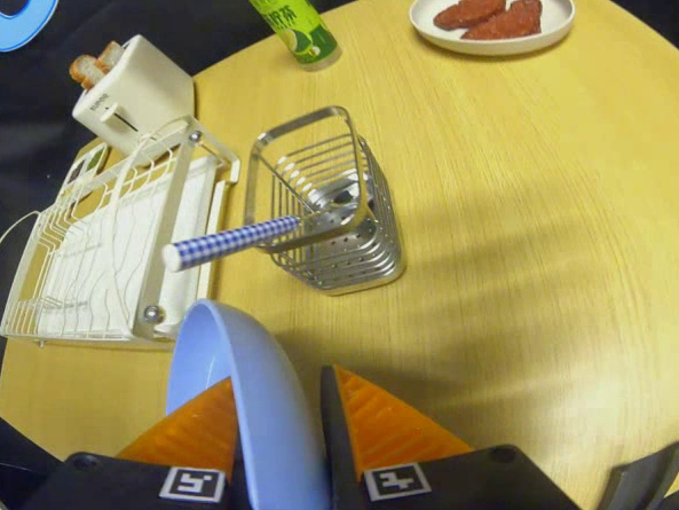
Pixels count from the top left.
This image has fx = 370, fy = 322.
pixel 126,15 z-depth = 49.1 centimetres
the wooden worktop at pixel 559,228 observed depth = 22.2 centimetres
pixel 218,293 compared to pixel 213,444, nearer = Pixel 213,444
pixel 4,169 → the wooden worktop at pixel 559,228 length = 129.4 centimetres
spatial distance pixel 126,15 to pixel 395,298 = 75.1 centimetres
